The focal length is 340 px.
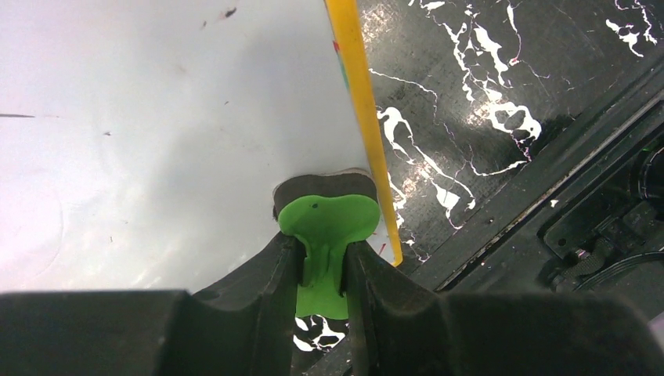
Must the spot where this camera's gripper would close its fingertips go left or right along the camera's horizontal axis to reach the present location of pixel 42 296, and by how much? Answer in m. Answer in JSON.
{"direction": "left", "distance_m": 0.025}

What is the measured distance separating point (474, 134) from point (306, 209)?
0.187 m

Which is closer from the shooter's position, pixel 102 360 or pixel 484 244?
pixel 102 360

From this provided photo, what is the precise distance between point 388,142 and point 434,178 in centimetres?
4.6

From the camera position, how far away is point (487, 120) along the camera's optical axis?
25.4 centimetres

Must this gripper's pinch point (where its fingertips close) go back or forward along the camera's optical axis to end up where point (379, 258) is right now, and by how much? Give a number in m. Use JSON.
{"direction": "back", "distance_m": 0.046}

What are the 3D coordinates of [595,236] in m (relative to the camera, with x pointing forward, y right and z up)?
(0.259, 0.209, -0.035)

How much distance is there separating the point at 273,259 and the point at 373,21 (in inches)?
8.41

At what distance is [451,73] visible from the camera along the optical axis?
0.250 m

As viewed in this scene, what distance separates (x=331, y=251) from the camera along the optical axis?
0.427ft

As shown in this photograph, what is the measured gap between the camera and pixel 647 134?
0.248m

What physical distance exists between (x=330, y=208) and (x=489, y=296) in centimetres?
9.1

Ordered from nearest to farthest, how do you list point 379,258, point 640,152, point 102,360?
point 102,360 < point 379,258 < point 640,152

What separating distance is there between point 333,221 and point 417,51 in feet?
0.596

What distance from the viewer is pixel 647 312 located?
0.877 ft

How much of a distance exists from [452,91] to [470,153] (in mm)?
50

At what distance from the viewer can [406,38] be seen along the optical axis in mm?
249

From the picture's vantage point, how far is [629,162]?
25.0cm

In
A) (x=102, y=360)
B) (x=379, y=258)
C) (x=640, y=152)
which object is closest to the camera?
(x=102, y=360)

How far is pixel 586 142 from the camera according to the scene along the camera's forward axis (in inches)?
9.93

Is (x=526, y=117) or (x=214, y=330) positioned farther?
(x=526, y=117)

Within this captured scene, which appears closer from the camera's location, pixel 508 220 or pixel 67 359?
pixel 67 359

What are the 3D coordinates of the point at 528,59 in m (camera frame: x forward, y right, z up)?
(0.244, 0.148, 0.096)

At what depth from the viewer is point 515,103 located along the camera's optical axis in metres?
0.250

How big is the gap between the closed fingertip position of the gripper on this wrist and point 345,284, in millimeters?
29

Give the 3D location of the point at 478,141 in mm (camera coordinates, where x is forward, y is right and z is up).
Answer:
(257, 116, 38)

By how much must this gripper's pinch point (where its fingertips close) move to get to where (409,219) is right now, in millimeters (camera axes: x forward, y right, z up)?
(123, 69, -5)
